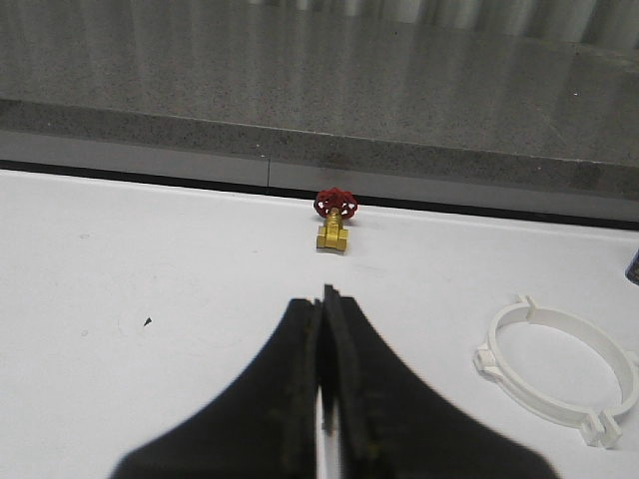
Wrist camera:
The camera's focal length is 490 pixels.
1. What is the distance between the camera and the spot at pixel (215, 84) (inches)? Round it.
27 inches
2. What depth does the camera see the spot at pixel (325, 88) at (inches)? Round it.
28 inches
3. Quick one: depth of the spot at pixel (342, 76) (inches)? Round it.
30 inches
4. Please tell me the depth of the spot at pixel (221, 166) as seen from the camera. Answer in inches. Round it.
25 inches
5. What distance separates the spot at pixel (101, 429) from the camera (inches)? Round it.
14 inches
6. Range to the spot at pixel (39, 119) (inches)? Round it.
23 inches
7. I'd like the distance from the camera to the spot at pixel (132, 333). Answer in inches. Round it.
17 inches
